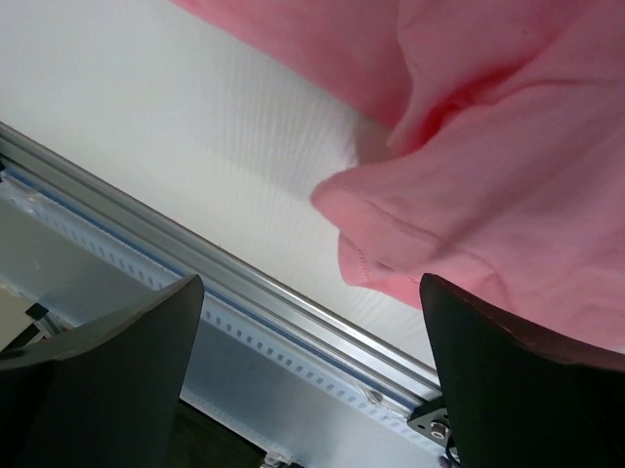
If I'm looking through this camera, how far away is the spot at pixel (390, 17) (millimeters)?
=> Around 117 millimetres
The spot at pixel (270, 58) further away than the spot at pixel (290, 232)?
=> Nope
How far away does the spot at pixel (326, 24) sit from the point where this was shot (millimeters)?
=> Around 128 millimetres
